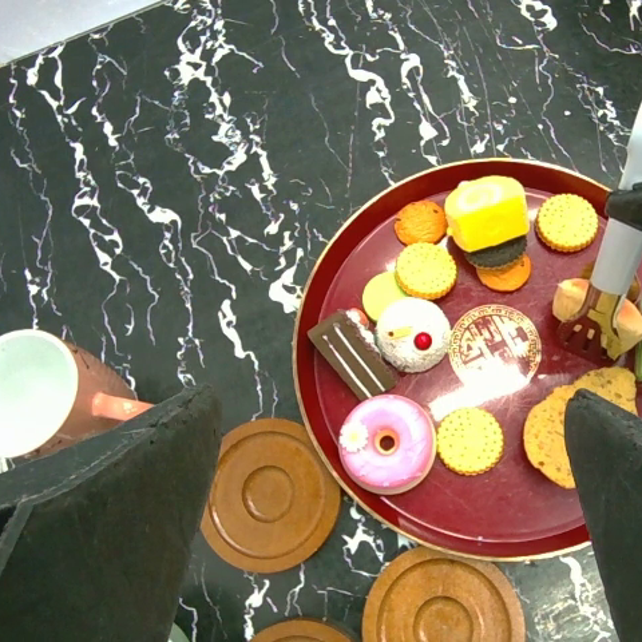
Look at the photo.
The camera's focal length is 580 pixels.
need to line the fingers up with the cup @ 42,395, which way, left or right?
Left
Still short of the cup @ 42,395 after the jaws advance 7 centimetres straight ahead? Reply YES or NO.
YES
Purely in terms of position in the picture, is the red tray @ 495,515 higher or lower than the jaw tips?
Lower
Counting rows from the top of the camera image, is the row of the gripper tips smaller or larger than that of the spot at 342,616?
Smaller
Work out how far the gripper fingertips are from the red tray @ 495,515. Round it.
Approx. 29 centimetres
